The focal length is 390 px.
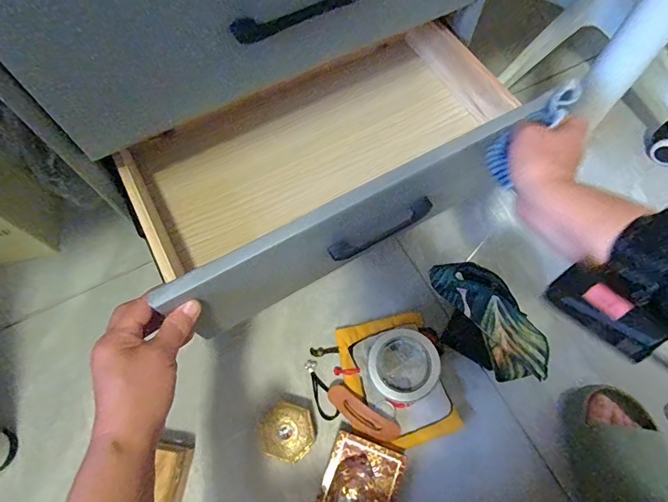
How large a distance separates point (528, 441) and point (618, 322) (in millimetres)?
341

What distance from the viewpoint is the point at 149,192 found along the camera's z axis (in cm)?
45.6

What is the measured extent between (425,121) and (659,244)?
292 mm

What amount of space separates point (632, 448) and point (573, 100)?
407 millimetres

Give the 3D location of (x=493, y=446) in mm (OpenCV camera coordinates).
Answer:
(207, 253, 510)

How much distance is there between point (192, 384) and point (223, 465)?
0.364ft

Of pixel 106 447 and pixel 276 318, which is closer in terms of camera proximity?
pixel 106 447

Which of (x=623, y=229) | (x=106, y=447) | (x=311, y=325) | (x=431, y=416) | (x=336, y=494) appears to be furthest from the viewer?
(x=311, y=325)

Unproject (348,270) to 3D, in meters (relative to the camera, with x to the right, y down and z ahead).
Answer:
(0.023, 0.030, 0.610)

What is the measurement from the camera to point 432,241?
0.62 m

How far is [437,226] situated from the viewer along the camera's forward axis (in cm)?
62.5

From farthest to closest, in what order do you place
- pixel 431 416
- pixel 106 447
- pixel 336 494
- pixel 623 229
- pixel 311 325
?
pixel 311 325, pixel 431 416, pixel 336 494, pixel 623 229, pixel 106 447

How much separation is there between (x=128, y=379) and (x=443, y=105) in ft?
1.46

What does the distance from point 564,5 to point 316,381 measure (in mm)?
765

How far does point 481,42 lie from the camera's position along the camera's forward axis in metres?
0.80

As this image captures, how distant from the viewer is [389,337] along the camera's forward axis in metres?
0.50

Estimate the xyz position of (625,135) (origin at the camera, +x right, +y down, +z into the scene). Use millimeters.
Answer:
(513, -204, 694)

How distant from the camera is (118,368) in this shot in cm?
28.0

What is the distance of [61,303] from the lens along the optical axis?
59.9cm

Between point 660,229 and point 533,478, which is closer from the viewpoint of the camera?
point 660,229

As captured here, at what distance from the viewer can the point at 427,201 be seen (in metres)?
0.42

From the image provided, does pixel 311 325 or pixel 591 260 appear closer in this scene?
pixel 591 260

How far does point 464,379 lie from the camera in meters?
0.54
